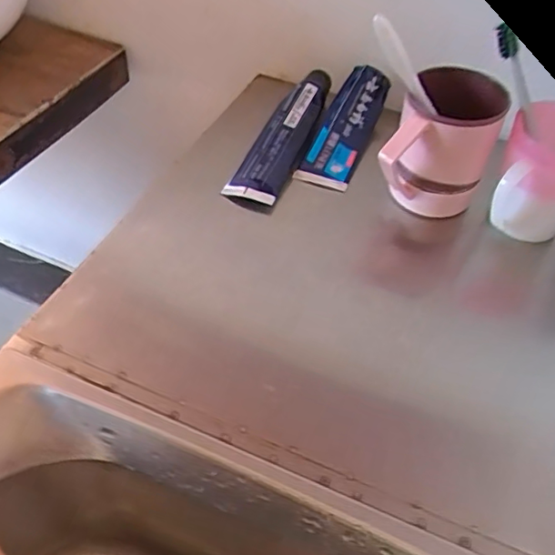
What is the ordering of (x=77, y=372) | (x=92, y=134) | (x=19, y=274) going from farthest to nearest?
(x=19, y=274) > (x=92, y=134) > (x=77, y=372)

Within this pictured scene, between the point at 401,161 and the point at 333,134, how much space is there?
120 millimetres

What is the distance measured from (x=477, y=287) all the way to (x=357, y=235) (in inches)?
5.52

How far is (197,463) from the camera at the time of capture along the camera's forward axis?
365mm

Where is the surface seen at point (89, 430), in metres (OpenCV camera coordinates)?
(-0.125, 0.102, 0.383)

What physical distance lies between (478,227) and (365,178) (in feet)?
0.371

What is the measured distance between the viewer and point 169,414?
1.258 ft

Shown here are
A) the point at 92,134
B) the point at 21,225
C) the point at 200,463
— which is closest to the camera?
the point at 200,463

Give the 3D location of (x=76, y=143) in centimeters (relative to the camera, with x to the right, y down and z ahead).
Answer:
(-36.0, -24.1, 103.9)

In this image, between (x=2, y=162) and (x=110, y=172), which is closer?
(x=2, y=162)

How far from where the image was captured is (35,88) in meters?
0.696

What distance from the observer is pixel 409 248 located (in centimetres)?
54.6

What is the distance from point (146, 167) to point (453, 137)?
0.677 meters

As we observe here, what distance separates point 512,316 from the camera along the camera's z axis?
59.8 centimetres

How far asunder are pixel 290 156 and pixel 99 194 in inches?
24.91

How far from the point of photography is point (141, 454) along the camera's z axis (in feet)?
1.242

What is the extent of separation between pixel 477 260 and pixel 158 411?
33.7cm

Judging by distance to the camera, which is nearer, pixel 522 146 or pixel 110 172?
pixel 522 146

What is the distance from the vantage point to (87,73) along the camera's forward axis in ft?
2.344

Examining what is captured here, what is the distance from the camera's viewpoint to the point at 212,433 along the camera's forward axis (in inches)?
14.79

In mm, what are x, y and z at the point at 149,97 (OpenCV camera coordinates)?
(-203, -285, 918)

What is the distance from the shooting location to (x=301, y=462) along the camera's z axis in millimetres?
363

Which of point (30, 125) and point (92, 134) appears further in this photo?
point (92, 134)
